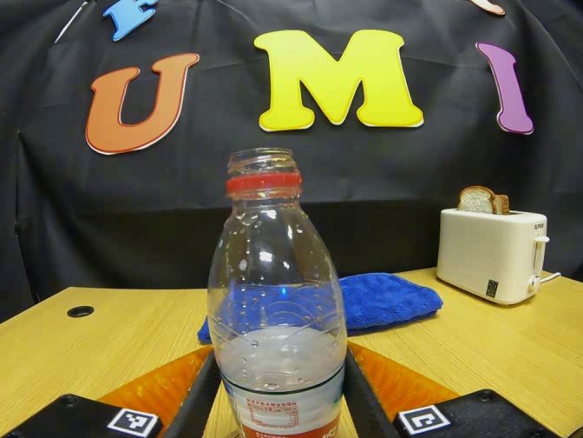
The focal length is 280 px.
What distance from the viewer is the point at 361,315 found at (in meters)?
0.306

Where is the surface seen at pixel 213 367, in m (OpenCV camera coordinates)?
(-0.038, 0.082, 0.114)

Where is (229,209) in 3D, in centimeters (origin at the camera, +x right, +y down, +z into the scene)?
(-10.9, -1.9, 47.4)

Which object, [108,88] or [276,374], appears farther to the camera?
[108,88]

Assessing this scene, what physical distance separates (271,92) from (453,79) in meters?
0.398

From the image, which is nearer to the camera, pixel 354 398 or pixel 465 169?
pixel 354 398

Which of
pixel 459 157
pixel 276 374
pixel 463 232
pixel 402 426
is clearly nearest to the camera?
pixel 402 426

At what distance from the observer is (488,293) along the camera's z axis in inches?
12.53

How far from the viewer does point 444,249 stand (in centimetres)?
43.0

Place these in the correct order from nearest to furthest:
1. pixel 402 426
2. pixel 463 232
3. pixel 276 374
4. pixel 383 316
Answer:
pixel 402 426, pixel 276 374, pixel 383 316, pixel 463 232

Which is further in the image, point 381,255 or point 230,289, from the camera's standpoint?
point 381,255

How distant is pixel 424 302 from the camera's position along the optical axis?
0.311 meters

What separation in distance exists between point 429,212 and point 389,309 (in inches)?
10.50

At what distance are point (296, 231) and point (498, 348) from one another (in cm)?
29.2

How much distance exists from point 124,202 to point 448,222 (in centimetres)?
59.6

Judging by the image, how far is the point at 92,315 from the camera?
333 millimetres

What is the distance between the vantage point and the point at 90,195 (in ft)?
1.491

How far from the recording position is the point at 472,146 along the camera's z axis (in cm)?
46.5

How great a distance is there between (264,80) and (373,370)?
0.539 m

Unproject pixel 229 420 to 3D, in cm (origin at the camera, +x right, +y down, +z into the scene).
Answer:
(-4.8, 17.8, 15.7)

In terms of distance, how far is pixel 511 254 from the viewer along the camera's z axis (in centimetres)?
28.6

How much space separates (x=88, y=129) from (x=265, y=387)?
642 millimetres

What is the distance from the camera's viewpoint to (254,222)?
0.104 metres
